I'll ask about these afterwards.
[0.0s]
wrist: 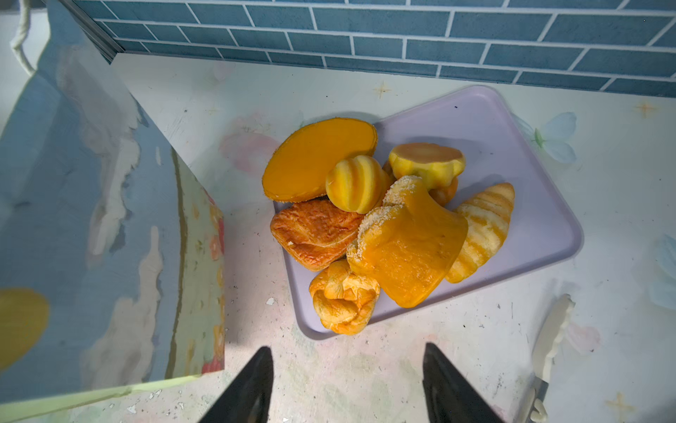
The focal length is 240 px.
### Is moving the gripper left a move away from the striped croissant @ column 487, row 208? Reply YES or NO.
YES

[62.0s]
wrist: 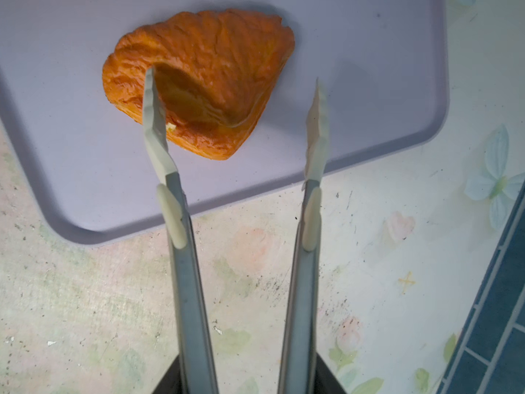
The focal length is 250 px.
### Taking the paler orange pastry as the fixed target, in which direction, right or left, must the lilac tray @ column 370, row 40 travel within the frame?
left

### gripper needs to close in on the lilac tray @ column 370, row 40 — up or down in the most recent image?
up

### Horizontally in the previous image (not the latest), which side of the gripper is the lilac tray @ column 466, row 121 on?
right

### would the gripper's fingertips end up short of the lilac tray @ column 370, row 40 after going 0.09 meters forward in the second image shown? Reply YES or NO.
YES

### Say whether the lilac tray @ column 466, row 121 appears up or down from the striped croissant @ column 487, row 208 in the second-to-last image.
up

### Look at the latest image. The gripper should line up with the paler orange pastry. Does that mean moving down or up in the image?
up

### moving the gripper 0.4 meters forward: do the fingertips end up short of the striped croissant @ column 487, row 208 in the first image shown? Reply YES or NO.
NO

